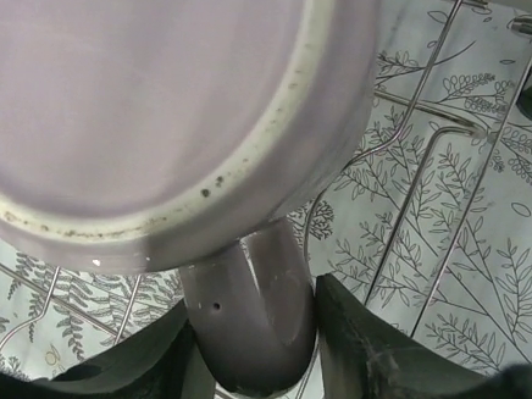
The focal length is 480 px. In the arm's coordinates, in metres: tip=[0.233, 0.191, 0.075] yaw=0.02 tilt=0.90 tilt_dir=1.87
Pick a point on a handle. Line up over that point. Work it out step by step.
Handle: at (248, 293)
Where the gripper would land: (323, 260)
Gap right in the picture: about 0.010 m (as if seen from straight overhead; perspective puts the point's pixel left of the landing spot)
Gap up in the picture: about 0.004 m
Picture right, in the arm's axes = (cos(yaw), sin(yaw)) = (cos(0.02), sin(0.02)) = (1.000, 0.020)
Picture up, in the arm's axes = (-sin(yaw), cos(yaw)) = (-0.020, 1.000)
Move = gap right * picture right + gap up * picture up = 0.010 * (1.000, 0.020) + 0.004 * (-0.020, 1.000) = (0.010, 0.004) m
Target = tip + move = (0.233, 0.191) + (0.010, 0.004) = (0.243, 0.195) m
Length of the move = sqrt(0.010^2 + 0.004^2) = 0.011 m
Already lined up (within 0.02 m)? 0.011 < 0.02, so yes
